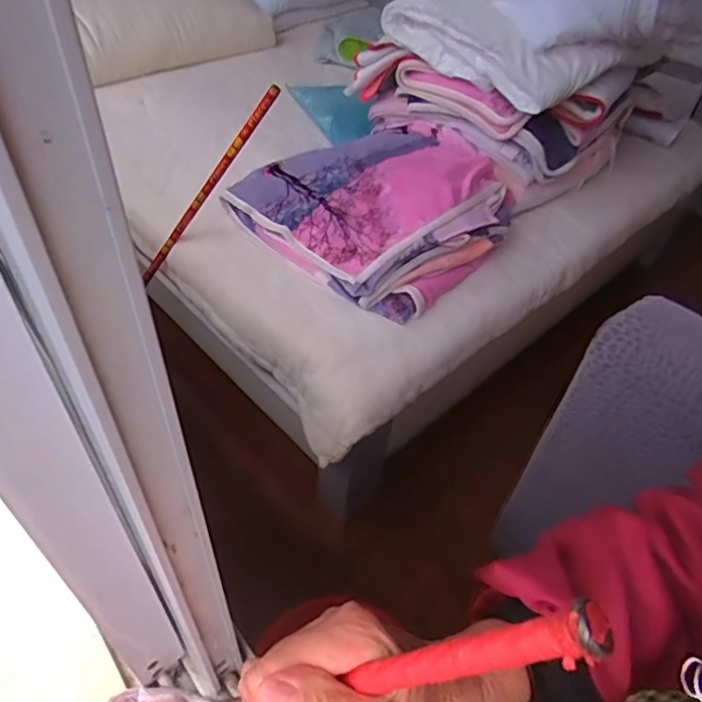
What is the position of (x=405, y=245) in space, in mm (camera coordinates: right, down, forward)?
(114, -225, 1196)

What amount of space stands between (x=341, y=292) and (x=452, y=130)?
56.8cm

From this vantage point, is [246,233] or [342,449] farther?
[246,233]

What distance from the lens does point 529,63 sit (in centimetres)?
123.0

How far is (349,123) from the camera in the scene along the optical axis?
159.3cm

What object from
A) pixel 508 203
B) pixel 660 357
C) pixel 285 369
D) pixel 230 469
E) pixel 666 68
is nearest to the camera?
pixel 660 357

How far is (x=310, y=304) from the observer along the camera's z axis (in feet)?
3.899

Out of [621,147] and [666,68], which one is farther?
[666,68]

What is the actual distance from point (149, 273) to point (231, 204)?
0.273 meters

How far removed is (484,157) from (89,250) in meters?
1.197

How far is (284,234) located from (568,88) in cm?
72.2

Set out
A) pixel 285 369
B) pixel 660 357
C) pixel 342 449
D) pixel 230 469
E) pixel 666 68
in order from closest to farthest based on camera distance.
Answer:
pixel 660 357 < pixel 342 449 < pixel 285 369 < pixel 230 469 < pixel 666 68

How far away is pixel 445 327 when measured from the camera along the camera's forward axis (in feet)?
3.971

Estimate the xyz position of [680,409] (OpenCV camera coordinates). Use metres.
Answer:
(0.408, 0.072, 0.725)

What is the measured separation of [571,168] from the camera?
5.044ft

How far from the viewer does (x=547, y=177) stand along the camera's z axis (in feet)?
4.842

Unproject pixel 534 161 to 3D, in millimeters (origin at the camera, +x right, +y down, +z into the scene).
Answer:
(455, -474, 1415)

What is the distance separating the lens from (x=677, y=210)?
2257 mm

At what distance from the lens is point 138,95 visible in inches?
67.74

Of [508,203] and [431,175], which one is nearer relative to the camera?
[431,175]

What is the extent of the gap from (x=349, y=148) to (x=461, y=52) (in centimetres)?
32.6

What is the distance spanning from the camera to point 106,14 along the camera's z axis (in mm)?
1683

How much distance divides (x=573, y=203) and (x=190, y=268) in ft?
3.596
